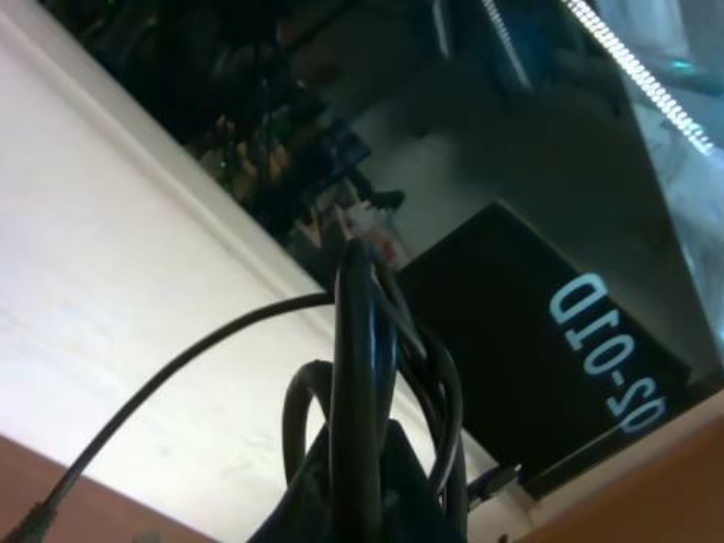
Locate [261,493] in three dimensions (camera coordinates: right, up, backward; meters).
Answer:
(-0.147, -0.328, -0.721)

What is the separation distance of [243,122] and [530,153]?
1.089 feet

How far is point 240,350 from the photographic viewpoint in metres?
0.586

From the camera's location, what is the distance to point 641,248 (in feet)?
2.245

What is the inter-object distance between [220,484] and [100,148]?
48.4 centimetres

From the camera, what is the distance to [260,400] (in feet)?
2.070

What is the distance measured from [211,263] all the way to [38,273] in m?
0.168

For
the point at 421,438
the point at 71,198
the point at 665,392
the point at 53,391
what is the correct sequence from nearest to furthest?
the point at 71,198
the point at 53,391
the point at 421,438
the point at 665,392

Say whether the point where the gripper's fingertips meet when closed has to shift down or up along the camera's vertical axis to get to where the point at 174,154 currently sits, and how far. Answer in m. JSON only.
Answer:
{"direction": "up", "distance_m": 0.150}

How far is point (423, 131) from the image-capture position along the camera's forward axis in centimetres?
54.6

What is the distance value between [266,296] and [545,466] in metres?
0.688

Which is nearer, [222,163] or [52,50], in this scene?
[52,50]

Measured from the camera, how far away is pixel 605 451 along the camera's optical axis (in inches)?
36.76

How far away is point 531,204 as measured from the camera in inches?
24.28

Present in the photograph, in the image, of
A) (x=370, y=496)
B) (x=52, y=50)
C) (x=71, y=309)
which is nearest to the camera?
(x=370, y=496)

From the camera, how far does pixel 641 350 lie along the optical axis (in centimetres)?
79.8

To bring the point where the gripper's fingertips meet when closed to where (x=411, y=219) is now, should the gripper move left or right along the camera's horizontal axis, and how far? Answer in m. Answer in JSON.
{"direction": "right", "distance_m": 0.059}

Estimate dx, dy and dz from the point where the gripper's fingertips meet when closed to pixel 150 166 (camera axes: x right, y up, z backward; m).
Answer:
(-0.202, 0.134, -0.373)

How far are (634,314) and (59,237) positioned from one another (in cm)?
77.4

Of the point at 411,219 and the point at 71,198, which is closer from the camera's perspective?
the point at 71,198

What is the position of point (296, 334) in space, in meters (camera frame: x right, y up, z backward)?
(-0.079, -0.075, -0.591)

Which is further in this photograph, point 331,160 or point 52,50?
point 331,160

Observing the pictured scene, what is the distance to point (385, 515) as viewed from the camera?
0.061 metres

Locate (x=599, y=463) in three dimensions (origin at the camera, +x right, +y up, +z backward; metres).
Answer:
(0.463, -0.375, -0.937)

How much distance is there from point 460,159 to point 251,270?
0.272m

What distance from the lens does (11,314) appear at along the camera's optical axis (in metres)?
0.509

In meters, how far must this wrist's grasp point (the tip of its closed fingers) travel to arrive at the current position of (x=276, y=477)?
0.680
